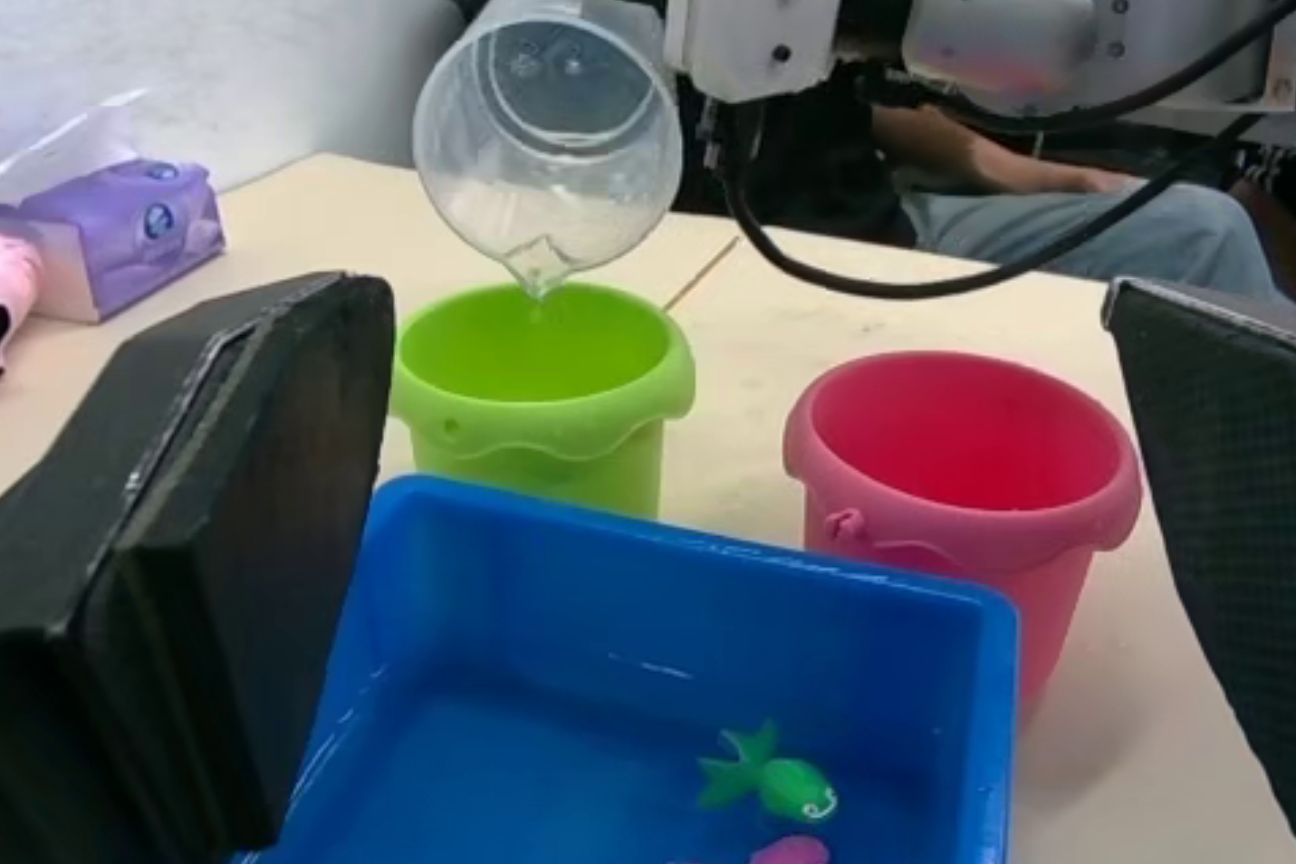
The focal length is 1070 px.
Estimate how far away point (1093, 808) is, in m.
0.304
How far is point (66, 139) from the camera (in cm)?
62.9
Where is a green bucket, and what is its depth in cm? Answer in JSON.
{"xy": [512, 379], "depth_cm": 39.2}
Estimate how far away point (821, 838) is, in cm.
27.8
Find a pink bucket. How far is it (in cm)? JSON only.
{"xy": [941, 463], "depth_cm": 35.5}
